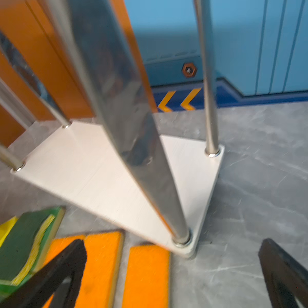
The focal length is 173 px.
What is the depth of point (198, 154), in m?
0.34
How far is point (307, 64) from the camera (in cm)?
44.0
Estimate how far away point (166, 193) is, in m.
0.17
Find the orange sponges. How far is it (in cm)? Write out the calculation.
Pixel: (148, 277)
Opposite edges: (125, 276), (169, 277)
Apparent span = √((169 - 125)² + (277 - 276)²) = 44 px
Real span ≈ 6.9 cm
Depth = focal length · real span / apparent span = 173 · 6.9 / 44 = 27.1 cm
